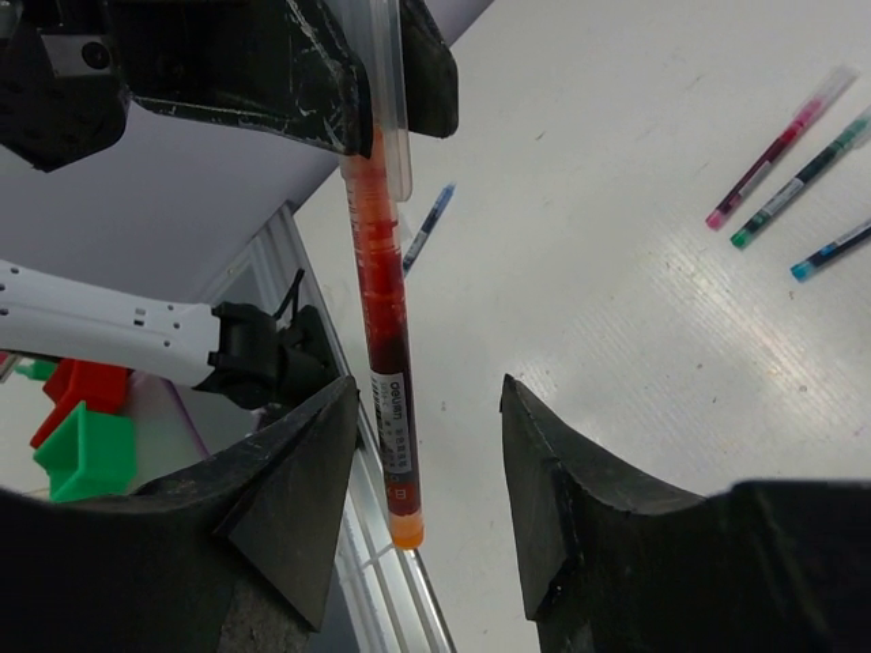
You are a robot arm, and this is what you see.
Q: How far forward of the tool tip is the green pen, along the tool axis? Round it. Don't use digits.
A: Twenty-six centimetres
Q: Align with the green pen: left or right?
A: Right
